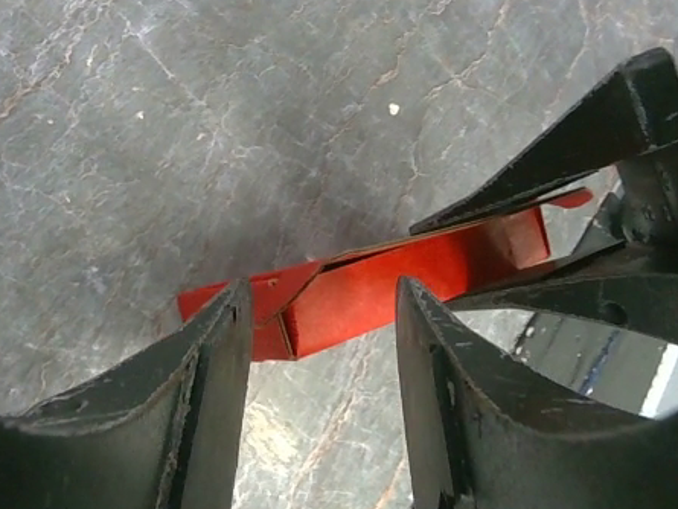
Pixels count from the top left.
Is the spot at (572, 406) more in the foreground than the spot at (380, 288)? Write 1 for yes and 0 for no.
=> 1
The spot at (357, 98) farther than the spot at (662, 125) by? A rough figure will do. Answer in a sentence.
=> The front-to-back separation from the spot at (662, 125) back to the spot at (357, 98) is 17 cm.
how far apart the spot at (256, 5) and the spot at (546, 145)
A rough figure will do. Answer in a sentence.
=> The vector from the spot at (256, 5) to the spot at (546, 145) has a length of 16 cm.
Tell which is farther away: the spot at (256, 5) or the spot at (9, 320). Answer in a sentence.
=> Comparing the spot at (9, 320) and the spot at (256, 5), the more distant object is the spot at (256, 5).
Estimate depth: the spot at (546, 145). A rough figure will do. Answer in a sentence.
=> The z-distance from the camera to the spot at (546, 145) is 17 cm.
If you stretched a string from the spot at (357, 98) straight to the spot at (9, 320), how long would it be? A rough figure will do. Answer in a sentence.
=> Measured point to point, the spot at (357, 98) and the spot at (9, 320) are 19 cm apart.
